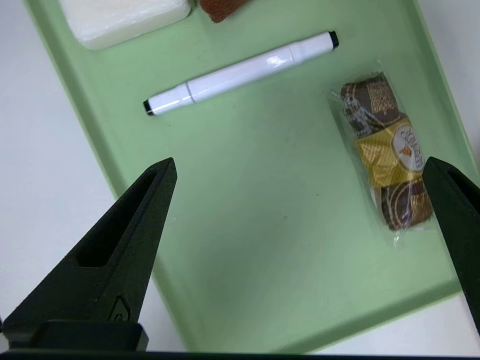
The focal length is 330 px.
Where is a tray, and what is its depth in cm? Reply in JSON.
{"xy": [282, 274], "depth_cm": 26.8}
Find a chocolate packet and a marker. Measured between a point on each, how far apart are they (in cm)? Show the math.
Chocolate packet: at (375, 121), depth ≈ 22.4 cm
Marker: at (289, 55), depth ≈ 23.9 cm
Offset across the image ≈ 7.8 cm
Depth offset = 23.9 - 22.4 = 1.5 cm
Distance = sqrt(offset across the image^2 + depth offset^2) = sqrt(7.8^2 + 1.5^2) = 7.9 cm
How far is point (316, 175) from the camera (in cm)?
26.1
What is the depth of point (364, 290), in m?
0.269
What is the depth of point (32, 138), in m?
0.259
